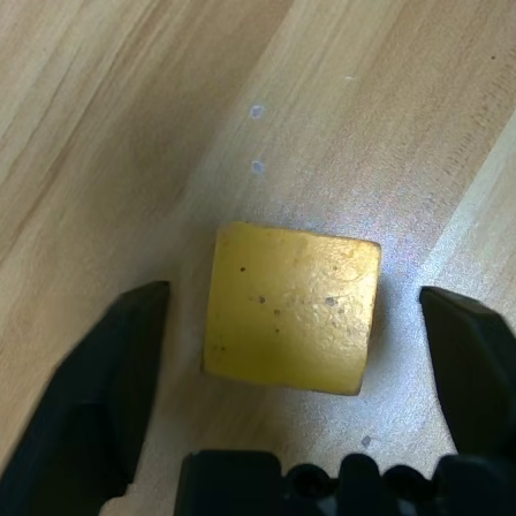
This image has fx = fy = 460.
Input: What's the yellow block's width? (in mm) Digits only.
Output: 38
